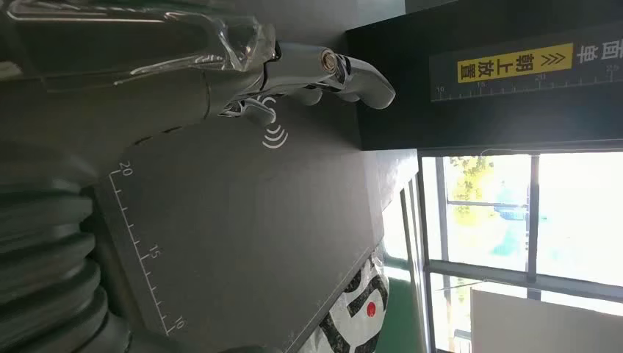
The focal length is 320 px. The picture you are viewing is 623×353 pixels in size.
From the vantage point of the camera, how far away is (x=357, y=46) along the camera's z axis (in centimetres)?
42.8
